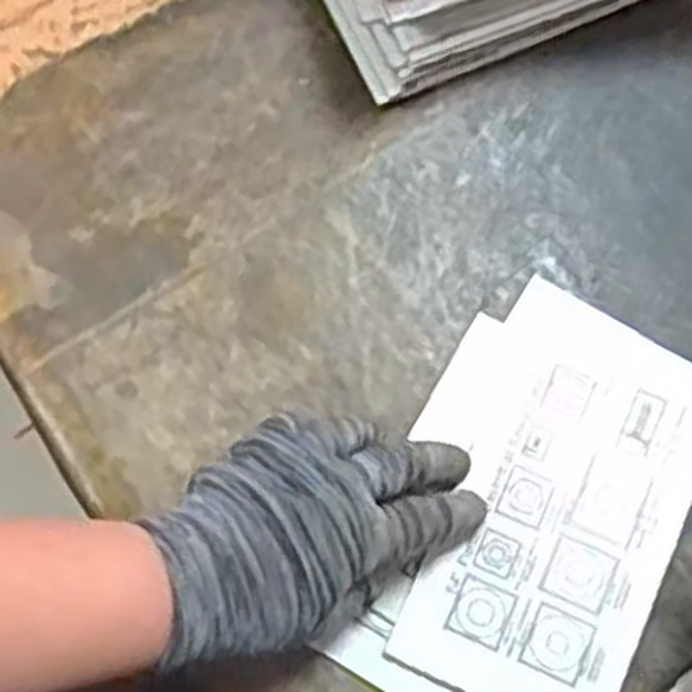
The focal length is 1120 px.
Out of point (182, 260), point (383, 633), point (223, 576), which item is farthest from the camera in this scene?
point (182, 260)

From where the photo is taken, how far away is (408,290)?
51.7cm

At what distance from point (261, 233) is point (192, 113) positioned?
0.070 meters

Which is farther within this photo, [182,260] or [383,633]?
[182,260]

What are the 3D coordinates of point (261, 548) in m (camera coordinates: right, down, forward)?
(-0.030, 0.073, 0.403)

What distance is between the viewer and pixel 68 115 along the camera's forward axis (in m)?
0.539

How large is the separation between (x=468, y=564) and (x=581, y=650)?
0.189 ft

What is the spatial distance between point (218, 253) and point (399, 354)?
0.097 m

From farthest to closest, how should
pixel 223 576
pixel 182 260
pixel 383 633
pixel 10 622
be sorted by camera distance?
pixel 182 260, pixel 383 633, pixel 223 576, pixel 10 622

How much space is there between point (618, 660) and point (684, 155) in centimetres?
23.6

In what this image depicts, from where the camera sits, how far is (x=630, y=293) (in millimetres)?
515

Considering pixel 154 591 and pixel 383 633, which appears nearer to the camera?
pixel 154 591

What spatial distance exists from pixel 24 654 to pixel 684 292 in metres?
0.327

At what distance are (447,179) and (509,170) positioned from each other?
1.16 inches

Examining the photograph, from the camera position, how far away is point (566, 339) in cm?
49.9

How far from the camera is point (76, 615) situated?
1.202 ft

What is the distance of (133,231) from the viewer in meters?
0.526

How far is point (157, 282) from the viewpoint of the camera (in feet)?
1.706

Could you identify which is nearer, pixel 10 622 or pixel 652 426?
pixel 10 622

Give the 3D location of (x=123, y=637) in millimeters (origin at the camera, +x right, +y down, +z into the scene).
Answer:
(-75, 98, 377)

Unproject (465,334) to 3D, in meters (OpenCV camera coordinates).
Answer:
(0.054, -0.005, 0.506)

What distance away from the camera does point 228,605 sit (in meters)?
0.399

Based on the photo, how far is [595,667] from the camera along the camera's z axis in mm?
461
